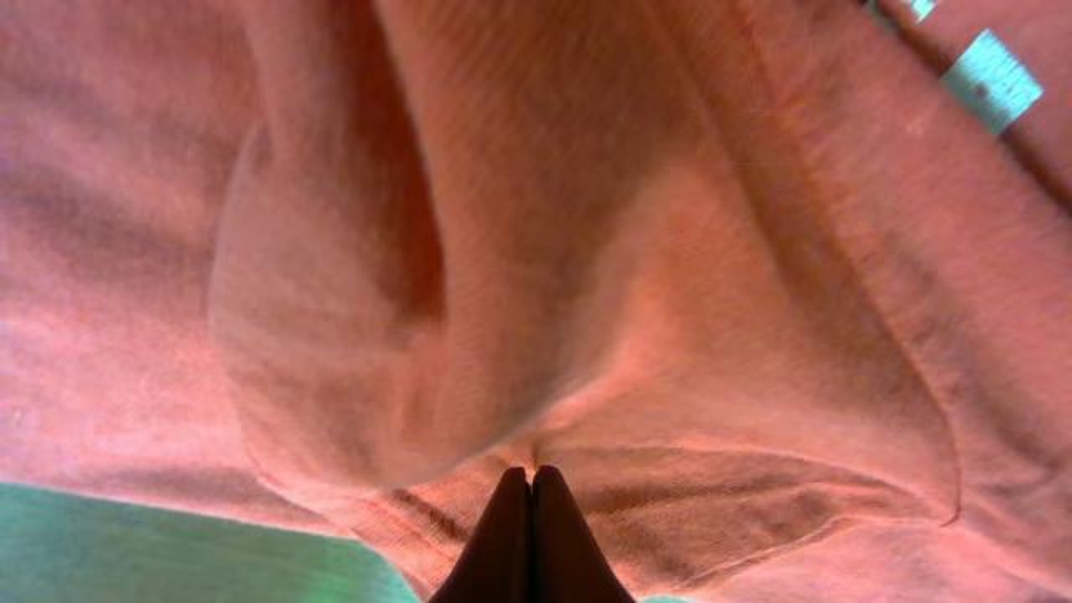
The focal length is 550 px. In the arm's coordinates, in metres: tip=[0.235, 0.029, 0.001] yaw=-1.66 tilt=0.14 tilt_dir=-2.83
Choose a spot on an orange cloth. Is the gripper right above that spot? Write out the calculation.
Orange cloth: pixel (633, 243)
Where the gripper would land: (530, 460)
Error right in the image ≈ 0.013 m
Error up in the image ≈ 0.048 m
Image right, in the arm's axes = (cos(yaw), sin(yaw)) = (cos(-1.66), sin(-1.66)) = (-0.089, -0.996)
Image up, in the arm's axes = (-sin(yaw), cos(yaw)) = (0.996, -0.089)
Move = error right × image right + error up × image up = 0.013 × (-0.089, -0.996) + 0.048 × (0.996, -0.089) = (0.047, -0.017) m
Target = tip + move = (0.235, 0.029) + (0.047, -0.017) = (0.282, 0.012) m
Distance to move = √(0.047² + (-0.017)²) = 0.050 m
Lined up (within 0.02 m)? 0.050 ≥ 0.02, so no
